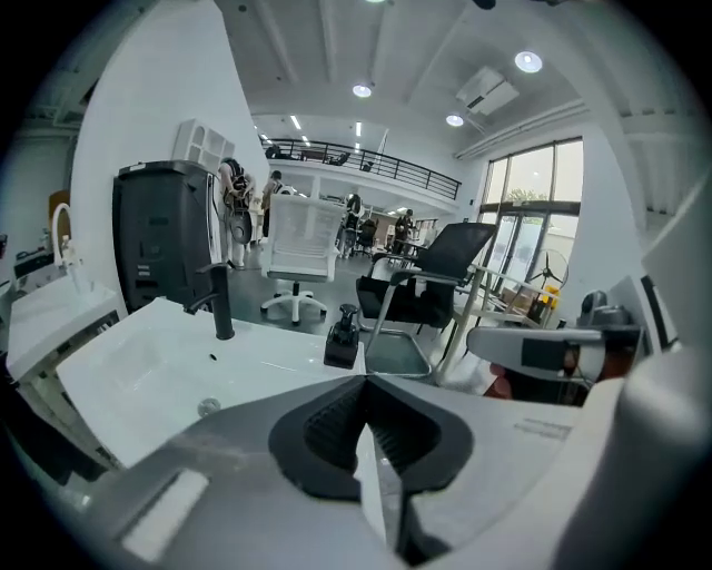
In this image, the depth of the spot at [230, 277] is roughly 163.6 cm.
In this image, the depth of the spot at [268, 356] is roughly 32.4 cm.
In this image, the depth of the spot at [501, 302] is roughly 254.2 cm.
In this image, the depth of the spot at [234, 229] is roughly 180.9 cm.
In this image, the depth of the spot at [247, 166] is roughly 241.1 cm.
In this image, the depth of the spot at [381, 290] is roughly 104.2 cm.
